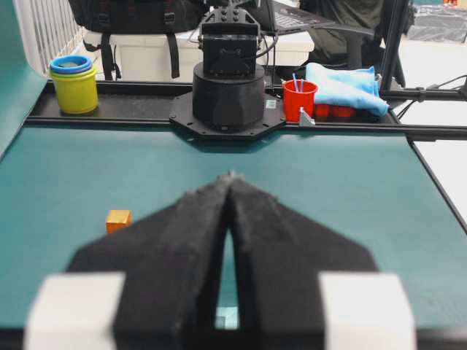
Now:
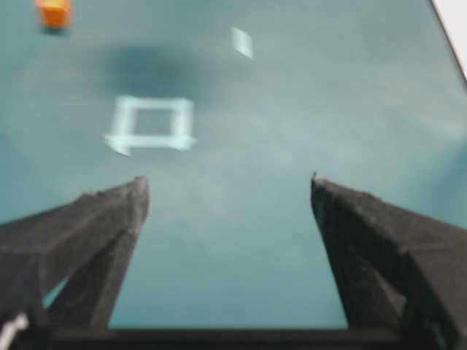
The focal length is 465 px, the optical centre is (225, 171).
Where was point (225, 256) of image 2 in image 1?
out of view
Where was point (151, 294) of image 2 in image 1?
out of view
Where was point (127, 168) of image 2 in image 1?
out of view
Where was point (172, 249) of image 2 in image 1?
out of view
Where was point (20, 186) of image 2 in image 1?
out of view
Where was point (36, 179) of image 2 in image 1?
out of view
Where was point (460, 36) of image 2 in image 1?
out of view
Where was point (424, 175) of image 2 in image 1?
out of view
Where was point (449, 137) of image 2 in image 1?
out of view
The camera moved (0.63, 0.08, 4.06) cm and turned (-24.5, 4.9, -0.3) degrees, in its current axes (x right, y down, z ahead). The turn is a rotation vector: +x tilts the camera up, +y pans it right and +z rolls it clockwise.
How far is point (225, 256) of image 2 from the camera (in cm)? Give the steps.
In image 1: out of view, so can't triangulate
Estimated depth ≈ 36.8 cm
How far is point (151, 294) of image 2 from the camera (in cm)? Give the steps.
In image 1: out of view, so can't triangulate
Estimated depth ≈ 34.6 cm
